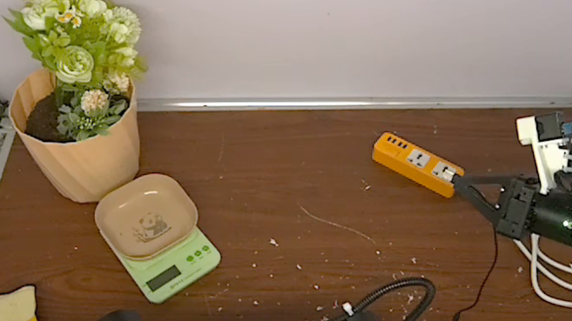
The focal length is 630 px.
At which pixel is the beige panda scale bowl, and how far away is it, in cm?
(146, 214), 102.9 cm
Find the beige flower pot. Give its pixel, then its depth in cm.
(106, 166), 99.2 cm
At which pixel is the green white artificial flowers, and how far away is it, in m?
(90, 47), 0.940 m
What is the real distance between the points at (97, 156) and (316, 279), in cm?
39.0
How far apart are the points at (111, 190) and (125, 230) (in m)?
0.07
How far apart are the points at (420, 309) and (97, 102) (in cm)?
56.6
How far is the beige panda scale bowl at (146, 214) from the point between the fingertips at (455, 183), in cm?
49.4
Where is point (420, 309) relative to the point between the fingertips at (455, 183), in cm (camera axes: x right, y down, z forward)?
-5.9, 14.5, -6.0
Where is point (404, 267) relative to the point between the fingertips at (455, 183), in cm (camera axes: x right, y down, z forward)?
-1.5, 14.2, 21.3
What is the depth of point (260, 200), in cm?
109.7
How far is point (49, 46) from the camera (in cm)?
89.7
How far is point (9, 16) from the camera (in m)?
0.94
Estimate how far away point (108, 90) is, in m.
1.02
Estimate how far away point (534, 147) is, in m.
0.72
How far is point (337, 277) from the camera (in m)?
1.00
